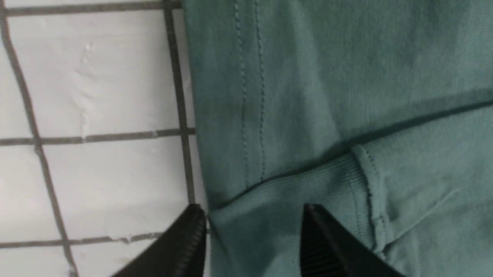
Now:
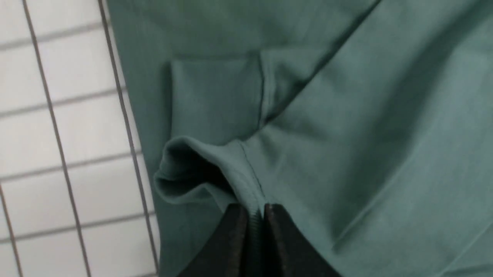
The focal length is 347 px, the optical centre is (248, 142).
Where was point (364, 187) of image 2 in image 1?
out of view
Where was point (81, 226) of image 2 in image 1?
out of view
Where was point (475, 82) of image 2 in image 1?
out of view
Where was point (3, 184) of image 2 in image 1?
out of view
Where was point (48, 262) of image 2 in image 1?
out of view
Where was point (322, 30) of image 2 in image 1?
out of view
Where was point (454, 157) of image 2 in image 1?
out of view
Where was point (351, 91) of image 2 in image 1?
out of view
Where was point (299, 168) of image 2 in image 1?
out of view
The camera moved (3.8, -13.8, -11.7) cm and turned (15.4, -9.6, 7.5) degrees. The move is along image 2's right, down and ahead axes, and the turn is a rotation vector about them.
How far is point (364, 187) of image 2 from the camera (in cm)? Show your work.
In image 1: out of view, so can't triangulate
Depth ≈ 21.3 cm
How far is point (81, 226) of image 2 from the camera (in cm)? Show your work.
In image 1: out of view, so can't triangulate
Depth ≈ 23.6 cm
